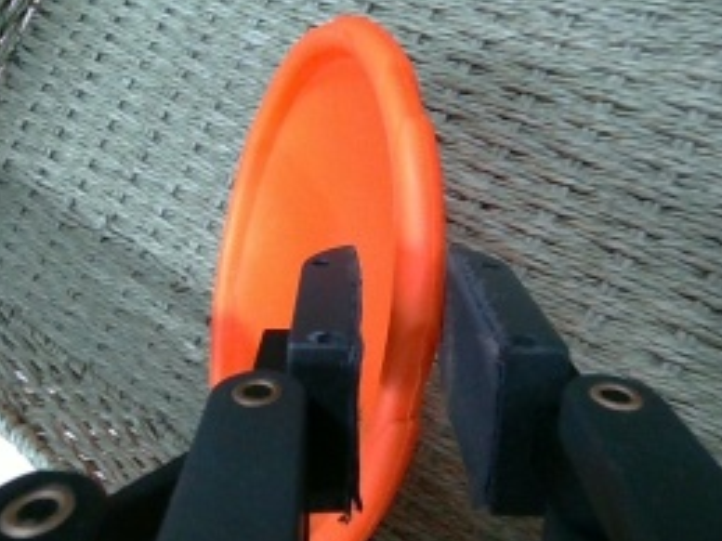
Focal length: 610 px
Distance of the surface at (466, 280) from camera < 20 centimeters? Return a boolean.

True

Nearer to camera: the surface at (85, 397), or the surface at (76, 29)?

The surface at (85, 397).

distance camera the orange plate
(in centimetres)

19.0 centimeters.

